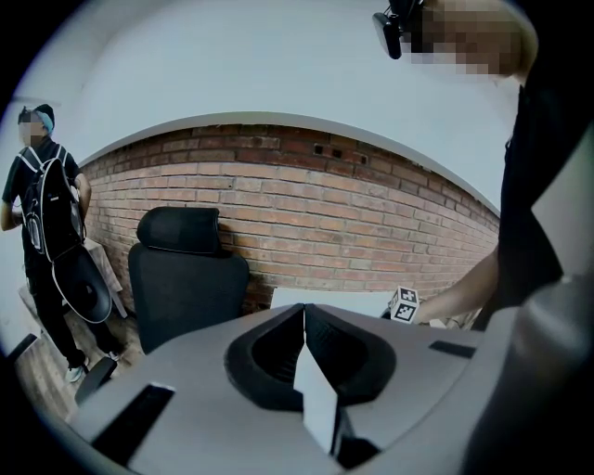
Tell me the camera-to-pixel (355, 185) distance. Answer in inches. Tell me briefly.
Its depth is about 21.5 inches.

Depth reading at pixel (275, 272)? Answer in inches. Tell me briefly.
Its depth is about 25.2 inches.

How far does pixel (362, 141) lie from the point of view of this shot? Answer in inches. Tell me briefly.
I'd estimate 17.8 inches.

